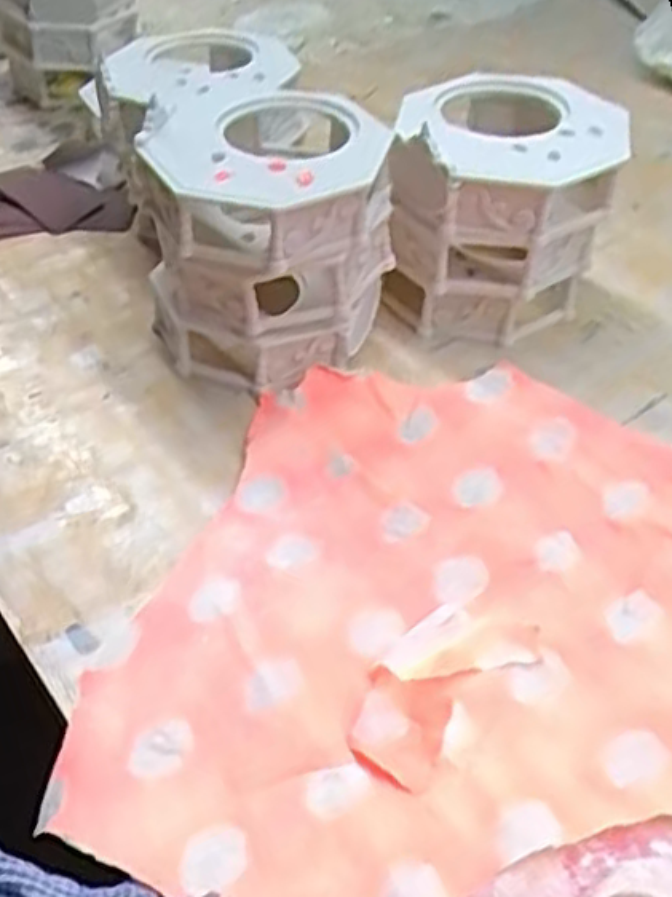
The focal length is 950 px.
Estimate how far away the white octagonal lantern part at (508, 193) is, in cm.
52.1
